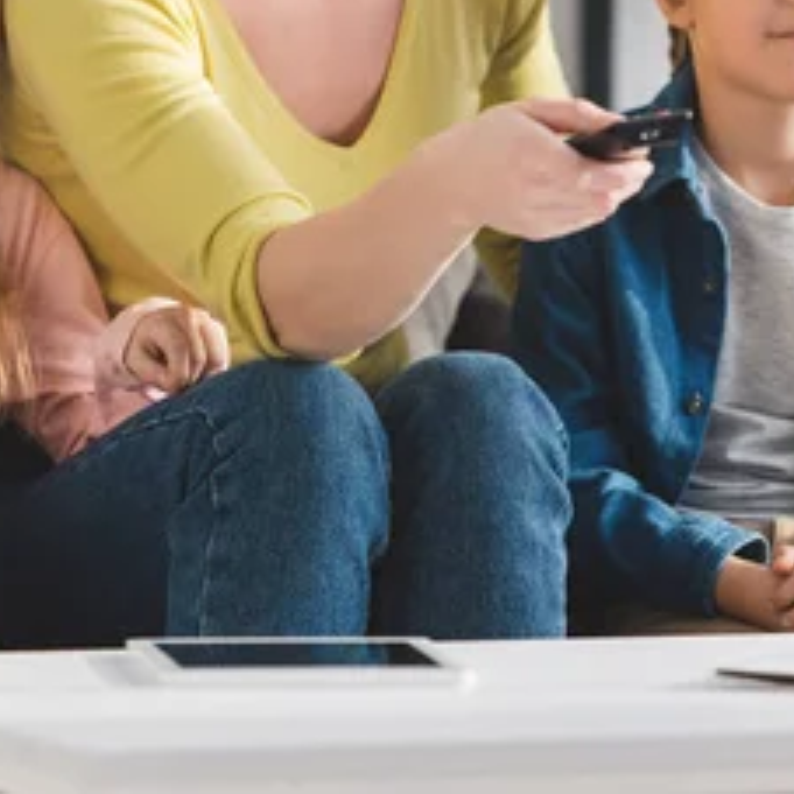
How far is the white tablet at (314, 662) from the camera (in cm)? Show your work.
Edges: (139, 660), (450, 660)
Actual size ≈ 15.2 cm
Size in pixels = 450 - 139 = 311 px
Focal length ≈ 6390 px
Depth = focal length × actual size / size in pixels = 6390 × 15.2 / 311 = 312.3 cm
